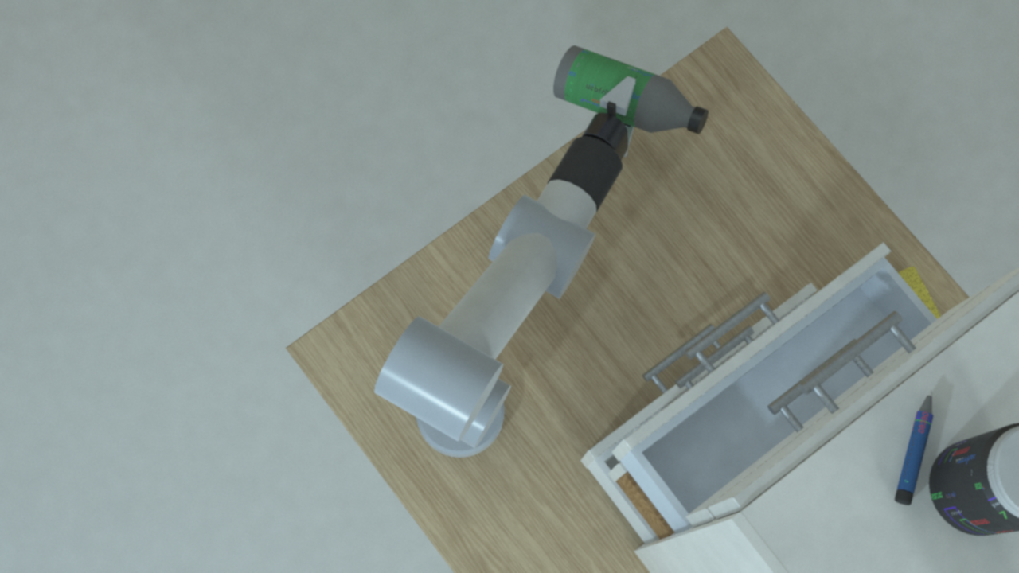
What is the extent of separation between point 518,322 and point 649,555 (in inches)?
14.02

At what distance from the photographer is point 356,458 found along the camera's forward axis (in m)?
2.214

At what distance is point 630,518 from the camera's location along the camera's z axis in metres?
1.411

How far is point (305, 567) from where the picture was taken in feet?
7.088

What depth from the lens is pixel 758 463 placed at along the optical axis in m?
1.079

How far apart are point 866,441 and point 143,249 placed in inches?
67.18

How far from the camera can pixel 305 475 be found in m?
2.203

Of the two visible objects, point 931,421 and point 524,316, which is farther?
point 524,316

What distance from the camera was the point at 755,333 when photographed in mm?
1405

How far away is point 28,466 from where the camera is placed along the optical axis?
2191mm

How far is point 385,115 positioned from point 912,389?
1.619 m

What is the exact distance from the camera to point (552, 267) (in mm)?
1256

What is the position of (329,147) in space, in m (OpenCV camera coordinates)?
(-0.359, -0.276, 2.372)

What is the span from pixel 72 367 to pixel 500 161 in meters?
0.909

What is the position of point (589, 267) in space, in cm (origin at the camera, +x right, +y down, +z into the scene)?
(10.3, -2.5, 153.1)

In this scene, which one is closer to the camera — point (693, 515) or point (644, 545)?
point (693, 515)

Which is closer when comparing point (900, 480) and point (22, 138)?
point (900, 480)
